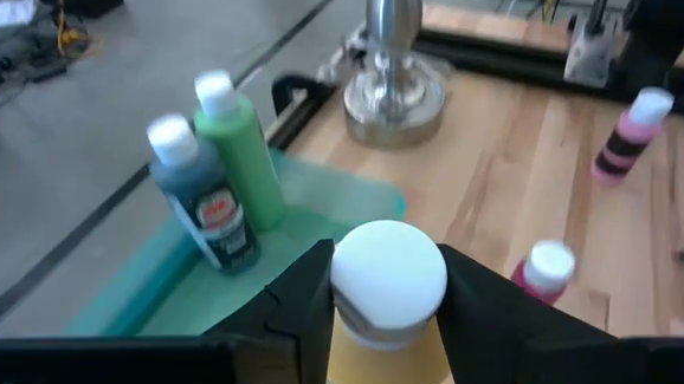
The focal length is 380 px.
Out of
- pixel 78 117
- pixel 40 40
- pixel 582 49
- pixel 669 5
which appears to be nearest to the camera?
pixel 669 5

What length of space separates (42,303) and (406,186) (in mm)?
1491

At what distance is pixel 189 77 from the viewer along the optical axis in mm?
2194

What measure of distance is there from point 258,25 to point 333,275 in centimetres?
274.0

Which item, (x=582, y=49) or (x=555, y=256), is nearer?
(x=555, y=256)

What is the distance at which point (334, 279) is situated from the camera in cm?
8.4

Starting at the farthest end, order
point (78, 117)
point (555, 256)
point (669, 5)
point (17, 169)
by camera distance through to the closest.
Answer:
point (78, 117), point (17, 169), point (669, 5), point (555, 256)

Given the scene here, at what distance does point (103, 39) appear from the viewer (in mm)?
2583

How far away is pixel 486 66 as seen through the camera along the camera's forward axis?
1.732ft

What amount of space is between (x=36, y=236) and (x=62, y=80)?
122.6 centimetres

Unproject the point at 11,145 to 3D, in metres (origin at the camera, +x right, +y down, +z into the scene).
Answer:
(-1.662, -0.232, 1.929)

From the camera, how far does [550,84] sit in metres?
0.498

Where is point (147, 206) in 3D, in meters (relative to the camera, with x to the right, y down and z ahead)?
(-0.801, 0.058, 1.582)

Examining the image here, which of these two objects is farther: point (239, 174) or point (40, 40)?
point (40, 40)

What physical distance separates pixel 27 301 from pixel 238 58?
1.585 meters

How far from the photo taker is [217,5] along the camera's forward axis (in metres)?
2.773

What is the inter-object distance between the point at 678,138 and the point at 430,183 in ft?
0.965

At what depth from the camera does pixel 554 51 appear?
532 millimetres

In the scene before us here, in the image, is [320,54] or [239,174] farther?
[320,54]

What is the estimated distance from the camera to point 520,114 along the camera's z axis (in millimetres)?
479

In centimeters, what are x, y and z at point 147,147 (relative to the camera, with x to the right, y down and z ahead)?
(-92.6, -21.4, 182.9)

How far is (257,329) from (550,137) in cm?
47.5

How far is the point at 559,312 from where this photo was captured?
0.066 meters
